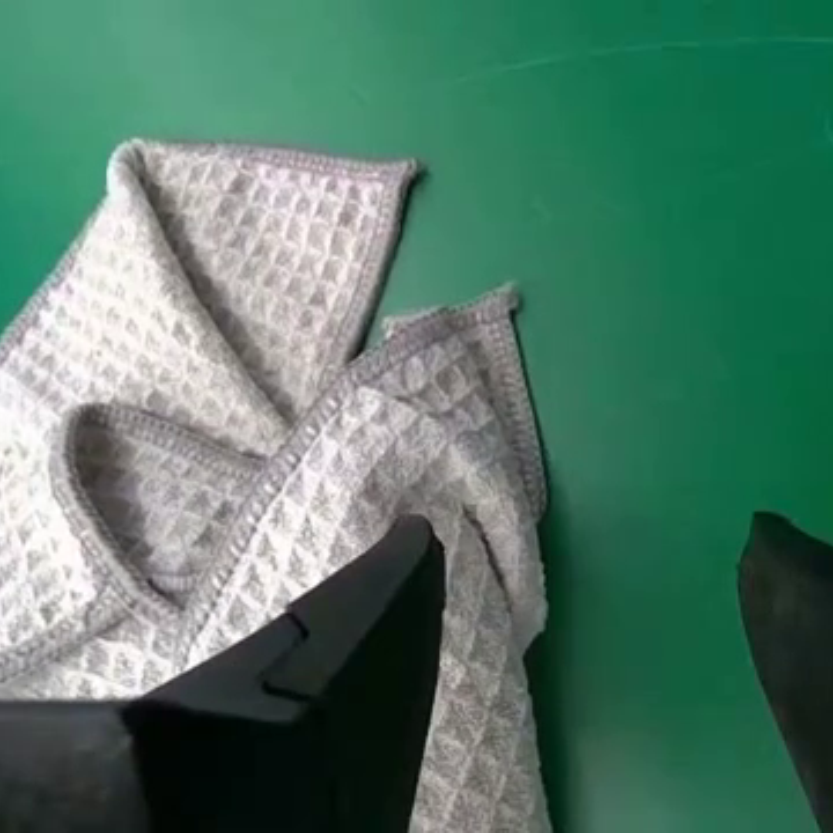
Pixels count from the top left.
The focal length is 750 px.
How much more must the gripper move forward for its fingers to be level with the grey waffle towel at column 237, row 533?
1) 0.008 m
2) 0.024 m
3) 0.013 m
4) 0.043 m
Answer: 4
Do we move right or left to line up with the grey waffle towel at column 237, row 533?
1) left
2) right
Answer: 1
